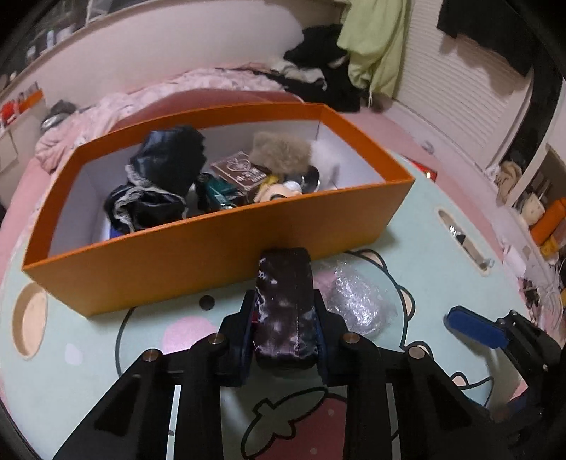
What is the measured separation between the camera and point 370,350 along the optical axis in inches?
2.63

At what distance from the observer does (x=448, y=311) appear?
0.13 m

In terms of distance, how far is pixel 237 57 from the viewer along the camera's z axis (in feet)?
2.87

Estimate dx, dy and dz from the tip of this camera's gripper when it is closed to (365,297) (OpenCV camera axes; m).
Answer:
(0.053, 0.002, 0.002)

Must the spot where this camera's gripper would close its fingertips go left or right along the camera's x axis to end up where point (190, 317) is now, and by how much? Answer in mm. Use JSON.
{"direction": "left", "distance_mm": 54}

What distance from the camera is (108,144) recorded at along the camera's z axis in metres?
0.12

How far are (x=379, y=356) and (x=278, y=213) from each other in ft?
0.22

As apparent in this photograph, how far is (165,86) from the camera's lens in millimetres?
317

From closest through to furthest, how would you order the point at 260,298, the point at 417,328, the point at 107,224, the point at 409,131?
1. the point at 260,298
2. the point at 417,328
3. the point at 107,224
4. the point at 409,131

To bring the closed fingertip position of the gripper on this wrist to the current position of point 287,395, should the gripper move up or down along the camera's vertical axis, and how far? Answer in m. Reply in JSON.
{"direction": "down", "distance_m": 0.046}

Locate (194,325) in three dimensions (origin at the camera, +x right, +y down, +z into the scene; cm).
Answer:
(-5.1, 4.8, 11.2)

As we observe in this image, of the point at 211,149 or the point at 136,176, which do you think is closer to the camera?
the point at 136,176

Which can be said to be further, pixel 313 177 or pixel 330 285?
pixel 313 177

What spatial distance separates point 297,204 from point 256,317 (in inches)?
1.97

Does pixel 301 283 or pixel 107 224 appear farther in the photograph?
pixel 107 224

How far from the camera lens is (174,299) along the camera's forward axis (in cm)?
11.9

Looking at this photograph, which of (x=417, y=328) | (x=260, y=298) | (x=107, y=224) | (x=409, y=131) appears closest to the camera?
(x=260, y=298)

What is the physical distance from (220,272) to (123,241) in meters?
0.06

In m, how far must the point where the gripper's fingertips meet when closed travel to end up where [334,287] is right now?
0.03

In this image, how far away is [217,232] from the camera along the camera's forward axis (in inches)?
3.30

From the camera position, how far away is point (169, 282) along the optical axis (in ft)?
0.33

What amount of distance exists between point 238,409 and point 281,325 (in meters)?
0.06

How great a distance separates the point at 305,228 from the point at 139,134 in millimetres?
152

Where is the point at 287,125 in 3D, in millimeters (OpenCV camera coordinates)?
(4, -106, 181)

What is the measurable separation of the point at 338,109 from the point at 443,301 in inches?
34.23

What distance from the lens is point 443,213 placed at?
0.673 feet

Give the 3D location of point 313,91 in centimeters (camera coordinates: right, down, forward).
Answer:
(13.6, -67.3, 81.5)
